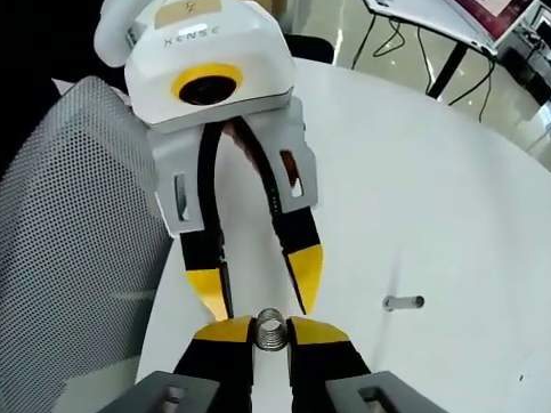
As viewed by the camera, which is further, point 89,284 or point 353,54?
point 353,54

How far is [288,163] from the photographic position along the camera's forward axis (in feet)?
0.428

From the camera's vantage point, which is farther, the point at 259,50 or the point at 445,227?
the point at 445,227

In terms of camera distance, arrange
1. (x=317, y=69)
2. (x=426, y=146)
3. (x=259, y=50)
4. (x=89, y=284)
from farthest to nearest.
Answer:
(x=317, y=69), (x=426, y=146), (x=89, y=284), (x=259, y=50)

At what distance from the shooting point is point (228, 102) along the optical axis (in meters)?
0.096

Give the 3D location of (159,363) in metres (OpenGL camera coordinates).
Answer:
(-0.116, -0.157, -0.185)

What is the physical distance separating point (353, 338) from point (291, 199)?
0.561ft

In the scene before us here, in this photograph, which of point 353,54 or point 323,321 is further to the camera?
point 353,54

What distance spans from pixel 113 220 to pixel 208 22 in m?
0.211

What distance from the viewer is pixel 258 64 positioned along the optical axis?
0.243 ft

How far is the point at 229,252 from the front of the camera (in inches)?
9.53

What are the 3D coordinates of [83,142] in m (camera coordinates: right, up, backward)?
(-0.165, 0.060, -0.157)

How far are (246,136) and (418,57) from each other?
2438mm

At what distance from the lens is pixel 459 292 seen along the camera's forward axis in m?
0.231

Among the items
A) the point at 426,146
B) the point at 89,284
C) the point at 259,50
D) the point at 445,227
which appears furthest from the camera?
the point at 426,146

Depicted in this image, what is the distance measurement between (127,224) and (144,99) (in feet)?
0.602

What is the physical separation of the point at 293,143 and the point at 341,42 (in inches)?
81.26

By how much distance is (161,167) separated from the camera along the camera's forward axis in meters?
0.120

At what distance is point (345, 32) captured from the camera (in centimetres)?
172.8

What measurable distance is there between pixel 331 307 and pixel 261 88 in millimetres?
208

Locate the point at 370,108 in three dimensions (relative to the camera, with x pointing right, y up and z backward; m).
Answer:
(0.154, 0.159, -0.350)

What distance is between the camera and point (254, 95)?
0.309ft

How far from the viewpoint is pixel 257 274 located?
0.768ft
